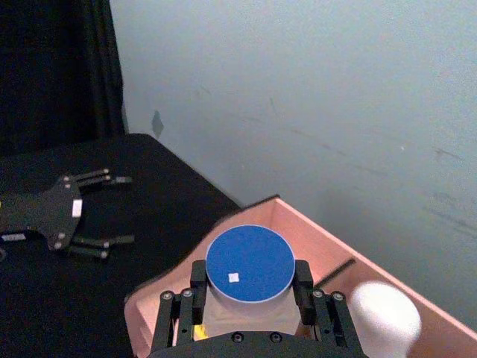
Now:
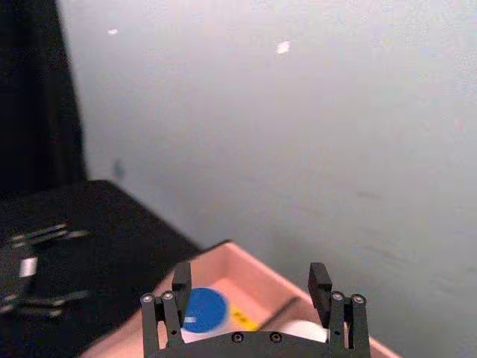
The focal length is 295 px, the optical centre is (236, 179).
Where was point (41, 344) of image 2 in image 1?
[93, 280]
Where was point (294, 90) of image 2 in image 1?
[367, 30]
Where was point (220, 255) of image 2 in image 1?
[270, 209]
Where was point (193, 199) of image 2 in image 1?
[236, 154]
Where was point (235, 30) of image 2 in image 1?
out of view
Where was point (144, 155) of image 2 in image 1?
[185, 107]
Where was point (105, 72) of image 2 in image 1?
[147, 17]
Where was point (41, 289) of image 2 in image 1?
[90, 231]
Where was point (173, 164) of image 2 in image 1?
[216, 116]
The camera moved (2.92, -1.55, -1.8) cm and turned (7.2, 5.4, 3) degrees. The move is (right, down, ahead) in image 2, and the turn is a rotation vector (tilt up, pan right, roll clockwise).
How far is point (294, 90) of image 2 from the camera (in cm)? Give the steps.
In image 1: (367, 30)
Lens distortion: small
Without the rotation = (367, 30) rotated by (-7.2, -5.4, -3) degrees = (323, 73)
Disparity in x = 323 - 294 = 29 px
Pixels from centre = 323 - 236 = 87 px
Depth = (focal length * move right - pixels from centre * move ahead) / disparity = (295 * 2.92 - 87 * (-1.8)) / 29 = (861.4 - (-156.6)) / 29 = 1018 / 29 = 35.1 cm
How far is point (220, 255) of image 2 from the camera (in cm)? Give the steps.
In image 1: (270, 209)
Lens distortion: small
Without the rotation = (270, 209) rotated by (-7.2, -5.4, -3) degrees = (245, 246)
Disparity in x = 245 - 220 = 25 px
Pixels from centre = 245 - 236 = 9 px
Depth = (focal length * move right - pixels from centre * move ahead) / disparity = (295 * 2.92 - 9 * (-1.8)) / 25 = (861.4 - (-16.2)) / 25 = 877.6 / 25 = 35.1 cm
